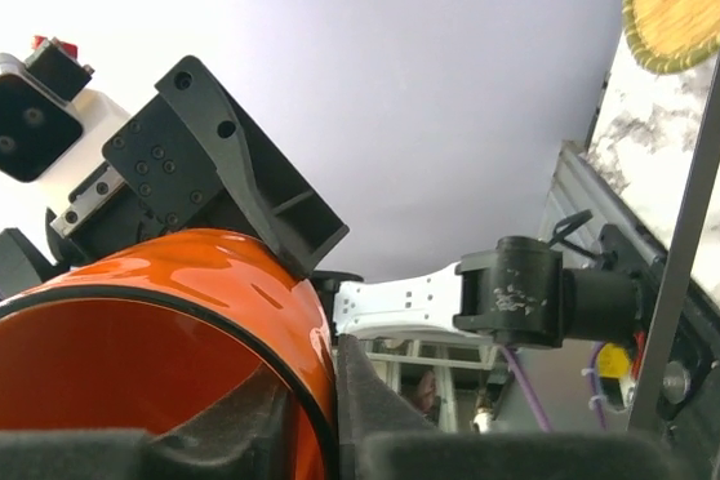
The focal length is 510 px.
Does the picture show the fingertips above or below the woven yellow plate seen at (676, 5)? Below.
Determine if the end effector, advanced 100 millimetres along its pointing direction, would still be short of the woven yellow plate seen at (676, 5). Yes.
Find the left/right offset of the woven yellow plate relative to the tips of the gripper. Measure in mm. 219 millimetres to the right.
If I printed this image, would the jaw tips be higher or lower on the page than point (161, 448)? Higher.
